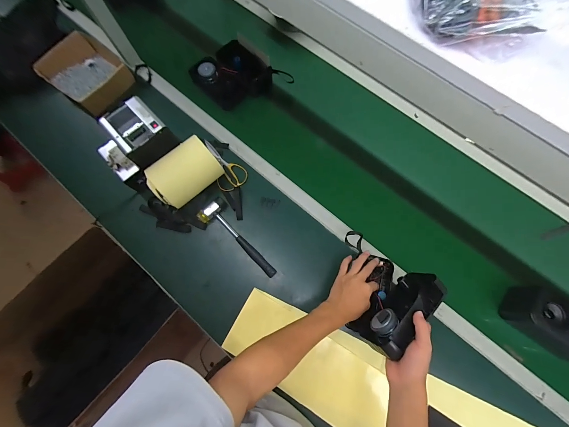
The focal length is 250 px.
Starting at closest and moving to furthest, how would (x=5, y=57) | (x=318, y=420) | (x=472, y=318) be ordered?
(x=318, y=420), (x=472, y=318), (x=5, y=57)

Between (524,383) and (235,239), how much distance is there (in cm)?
75.6

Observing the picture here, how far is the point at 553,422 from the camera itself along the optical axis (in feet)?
1.823

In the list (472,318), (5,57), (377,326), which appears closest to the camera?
(377,326)

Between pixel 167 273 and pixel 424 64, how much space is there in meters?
0.667

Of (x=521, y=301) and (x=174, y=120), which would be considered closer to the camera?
(x=521, y=301)

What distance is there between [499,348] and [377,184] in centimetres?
48.1

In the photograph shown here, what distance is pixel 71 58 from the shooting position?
0.758m

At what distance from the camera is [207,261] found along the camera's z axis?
2.162 ft

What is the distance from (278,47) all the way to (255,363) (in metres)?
0.778

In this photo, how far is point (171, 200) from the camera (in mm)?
615

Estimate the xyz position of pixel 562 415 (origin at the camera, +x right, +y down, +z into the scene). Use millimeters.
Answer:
(614, 447, 557)

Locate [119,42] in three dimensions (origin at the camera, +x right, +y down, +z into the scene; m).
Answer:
(-0.481, -0.495, 0.731)

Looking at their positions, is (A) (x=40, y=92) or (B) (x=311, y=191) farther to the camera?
(A) (x=40, y=92)

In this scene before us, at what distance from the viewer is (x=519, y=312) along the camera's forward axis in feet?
1.853

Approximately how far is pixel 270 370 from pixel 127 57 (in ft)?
3.044

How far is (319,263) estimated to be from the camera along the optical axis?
657 millimetres

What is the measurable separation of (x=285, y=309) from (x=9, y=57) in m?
1.078

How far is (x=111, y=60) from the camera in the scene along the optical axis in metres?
0.801

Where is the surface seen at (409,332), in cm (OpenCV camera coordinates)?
(22.0, 20.9, 44.2)

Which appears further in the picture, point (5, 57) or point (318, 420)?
point (5, 57)

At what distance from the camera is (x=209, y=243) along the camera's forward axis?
0.667 m

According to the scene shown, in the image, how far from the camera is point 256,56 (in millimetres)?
760
